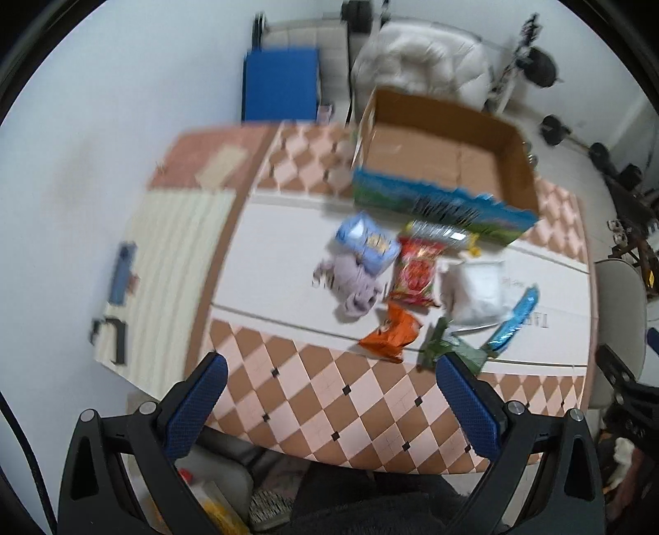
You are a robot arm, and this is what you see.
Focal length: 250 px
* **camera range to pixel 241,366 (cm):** 36
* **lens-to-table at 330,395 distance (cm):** 34
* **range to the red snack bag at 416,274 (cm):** 36
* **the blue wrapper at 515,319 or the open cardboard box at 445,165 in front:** blue wrapper
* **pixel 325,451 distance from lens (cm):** 31
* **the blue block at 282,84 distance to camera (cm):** 73
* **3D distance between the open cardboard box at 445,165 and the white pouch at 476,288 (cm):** 26
